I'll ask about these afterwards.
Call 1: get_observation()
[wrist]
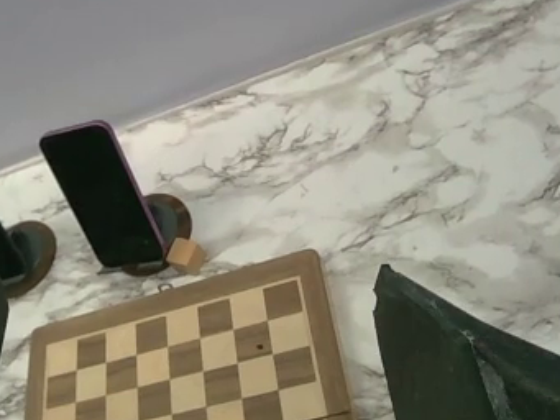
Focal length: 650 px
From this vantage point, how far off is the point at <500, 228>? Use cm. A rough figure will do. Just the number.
55
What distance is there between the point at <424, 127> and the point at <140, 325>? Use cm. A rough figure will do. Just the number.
32
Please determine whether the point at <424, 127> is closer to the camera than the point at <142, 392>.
no
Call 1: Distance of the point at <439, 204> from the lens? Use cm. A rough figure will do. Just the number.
58
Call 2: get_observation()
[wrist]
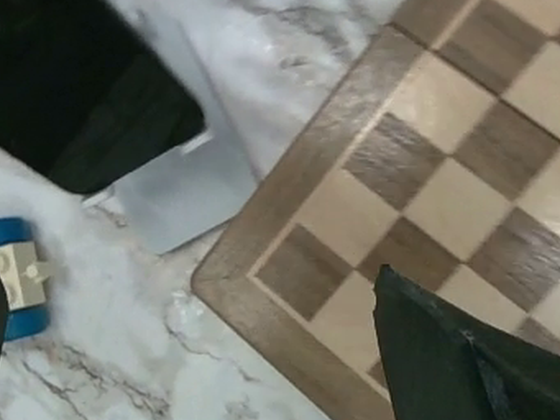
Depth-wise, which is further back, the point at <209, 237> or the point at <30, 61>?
point at <209, 237>
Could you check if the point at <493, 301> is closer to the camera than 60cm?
yes
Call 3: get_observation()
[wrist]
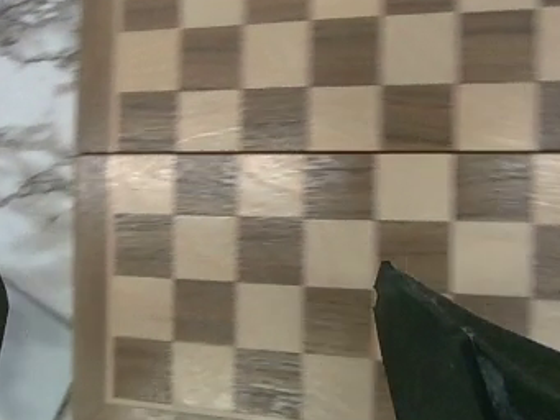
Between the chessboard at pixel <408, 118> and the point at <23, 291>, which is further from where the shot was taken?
point at <23, 291>
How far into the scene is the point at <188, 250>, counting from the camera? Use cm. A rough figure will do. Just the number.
30
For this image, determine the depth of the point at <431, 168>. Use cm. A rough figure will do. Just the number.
28
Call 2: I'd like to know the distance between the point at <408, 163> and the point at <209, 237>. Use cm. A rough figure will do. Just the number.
10
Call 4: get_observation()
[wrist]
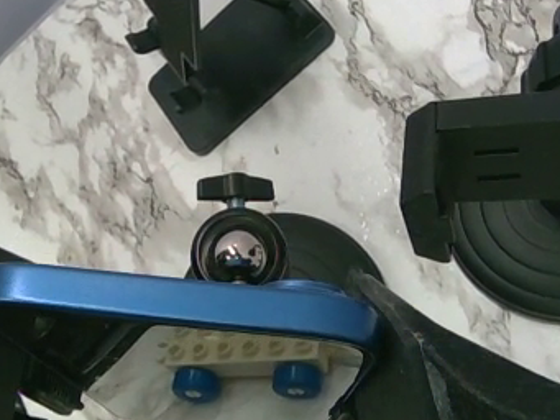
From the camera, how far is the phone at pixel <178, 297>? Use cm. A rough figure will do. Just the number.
10
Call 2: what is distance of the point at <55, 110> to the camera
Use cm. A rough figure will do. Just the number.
23
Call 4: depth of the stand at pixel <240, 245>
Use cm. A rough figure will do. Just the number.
18
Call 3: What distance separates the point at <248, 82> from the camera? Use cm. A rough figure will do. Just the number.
29
